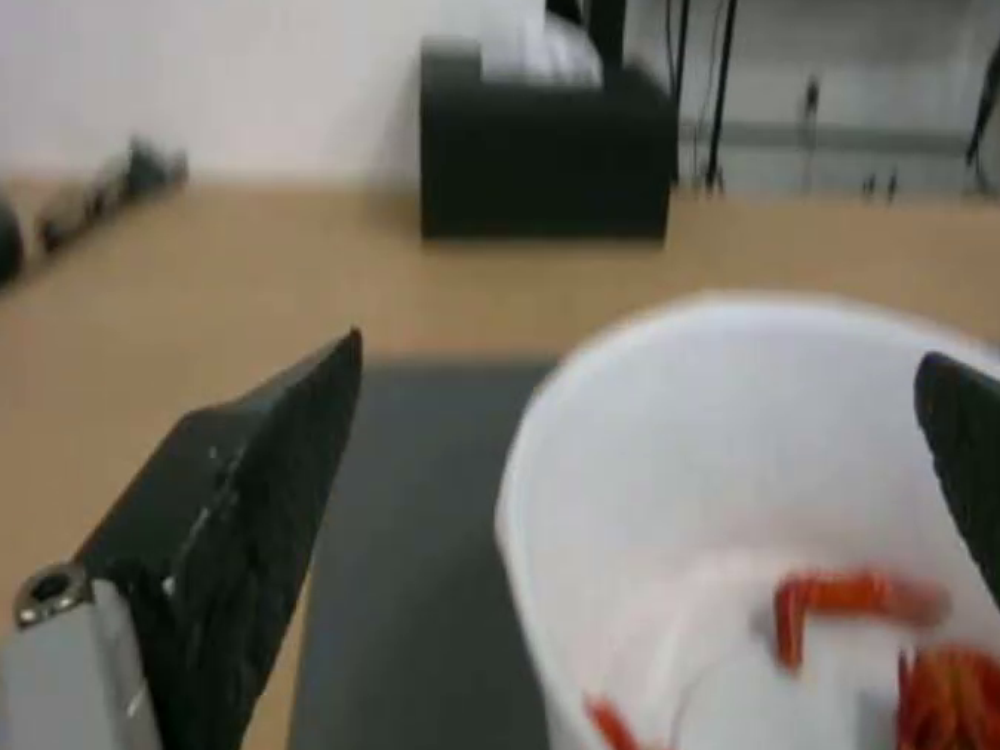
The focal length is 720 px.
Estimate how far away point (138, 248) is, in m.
0.53
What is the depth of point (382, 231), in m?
0.59
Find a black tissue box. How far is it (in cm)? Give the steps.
Position in the image: (523, 157)
Endpoints: (421, 141), (675, 143)
Size in the image = √((675 - 421)² + (143 - 141)²) = 254 px
Real size ≈ 20.0 cm
Distance = focal length × real size / size in the image = 720 × 20.0 / 254 = 56.7 cm
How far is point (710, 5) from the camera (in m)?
2.86
